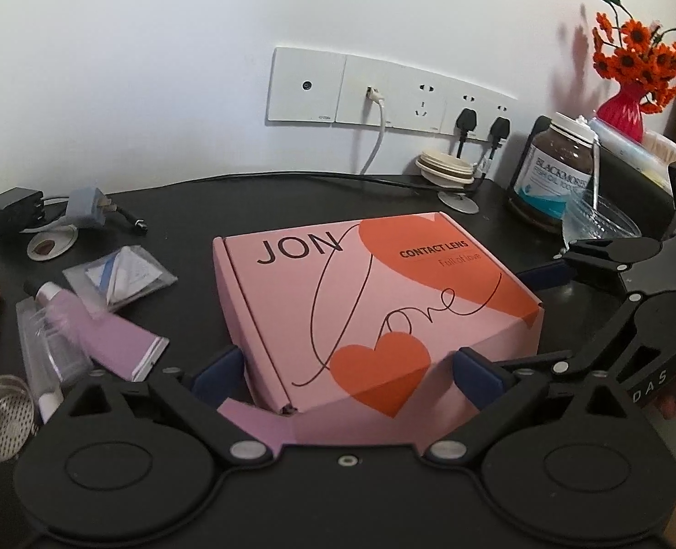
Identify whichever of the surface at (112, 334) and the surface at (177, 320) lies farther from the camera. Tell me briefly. The surface at (177, 320) is further away.
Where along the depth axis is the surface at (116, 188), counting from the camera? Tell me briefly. I'd say 33.0 centimeters.
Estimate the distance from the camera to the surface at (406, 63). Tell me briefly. Close to 37.9 centimeters.
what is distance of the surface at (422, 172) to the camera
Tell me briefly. Depth: 46.7 centimeters.
